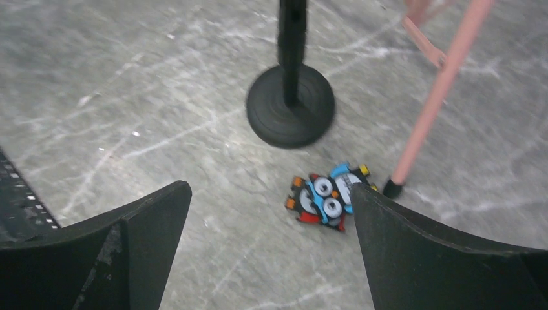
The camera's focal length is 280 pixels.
How much more forward travel do the fingers need to be level with the clip stand seen at (290, 103)? (Unit: mm) Number only. 173
Check whether the round-base stand seen at (290, 126) lies right of the TCP. Return a boolean. true
Operator check: the clip stand seen at (290, 103) left or right of TCP? right
Teleop check — nudging the hand 380 millimetres forward, would it still be short of the round-base stand seen at (290, 126)? Return a boolean. false
